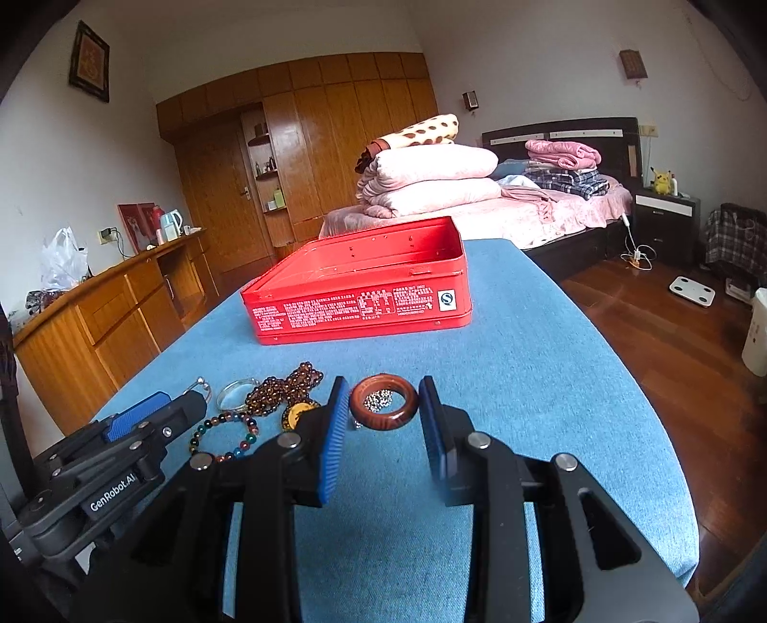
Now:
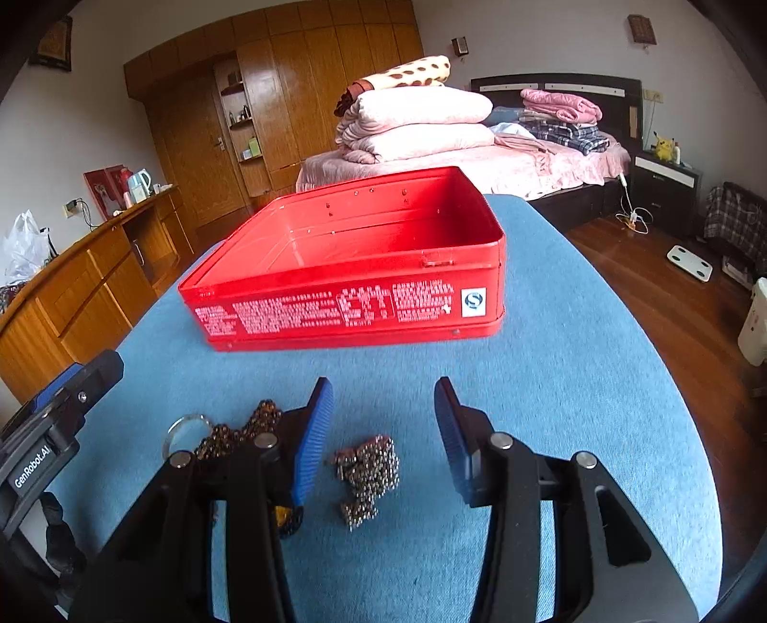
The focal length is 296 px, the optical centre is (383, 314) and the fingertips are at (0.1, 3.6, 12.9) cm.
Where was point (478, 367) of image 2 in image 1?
[452, 345]
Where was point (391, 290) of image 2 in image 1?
[392, 293]
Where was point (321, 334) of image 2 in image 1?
[345, 326]
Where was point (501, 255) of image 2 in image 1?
[462, 266]
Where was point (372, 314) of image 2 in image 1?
[380, 310]
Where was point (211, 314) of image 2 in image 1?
[265, 312]
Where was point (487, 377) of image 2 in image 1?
[459, 353]
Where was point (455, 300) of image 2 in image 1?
[434, 299]
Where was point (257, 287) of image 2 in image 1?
[304, 291]
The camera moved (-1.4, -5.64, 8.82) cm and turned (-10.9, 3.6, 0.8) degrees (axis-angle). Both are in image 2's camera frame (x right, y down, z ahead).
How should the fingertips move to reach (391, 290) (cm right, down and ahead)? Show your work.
Match in image 1: (392, 293)
Lens distortion: small
With the camera's turn undone = (392, 293) rotated by (10.9, -3.6, -0.8) degrees = (373, 235)
Shift in y = 235 − 290 = -55 px
Pixels from centre = 235 − 314 = -79 px
Depth = (focal length × move down − pixels from centre × move ahead) ÷ shift = (296 × (-5.64) − (-79) × 8.82) ÷ (-55) = (-1669.44 − (-696.78)) ÷ (-55) = -972.66 ÷ (-55) = 17.7 cm
Right of the camera = (x − centre x) × depth ÷ focal length = (391 − 383) × 17.7 ÷ 296 = 0.5 cm
Down from the camera = (y − centre y) × depth ÷ focal length = (290 − 314) × 17.7 ÷ 296 = -1.4 cm
From the fingertips = (right, down, depth) − fingertips = (0.5, -1.4, 17.7) − (0.1, 3.6, 12.9) = (0.4, -5.0, 4.8) cm
Is that point where the fingertips would close? no
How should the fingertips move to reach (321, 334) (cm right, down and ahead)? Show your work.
Match in image 1: (345, 326)
Lens distortion: small
With the camera's turn undone = (345, 326) rotated by (10.9, -3.6, -0.8) degrees = (325, 270)
Shift in y = 270 − 334 = -64 px
Pixels from centre = 270 − 314 = -44 px
Depth = (focal length × move down − pixels from centre × move ahead) ÷ shift = (296 × (-5.64) − (-44) × 8.82) ÷ (-64) = (-1669.44 − (-388.08)) ÷ (-64) = -1281.36 ÷ (-64) = 20.0 cm
Right of the camera = (x − centre x) × depth ÷ focal length = (321 − 383) × 20.0 ÷ 296 = -4.2 cm
Down from the camera = (y − centre y) × depth ÷ focal length = (334 − 314) × 20.0 ÷ 296 = 1.4 cm
From the fingertips = (right, down, depth) − fingertips = (-4.2, 1.4, 20.0) − (0.1, 3.6, 12.9) = (-4.3, -2.2, 7.1) cm
Is that point where the fingertips would close? no
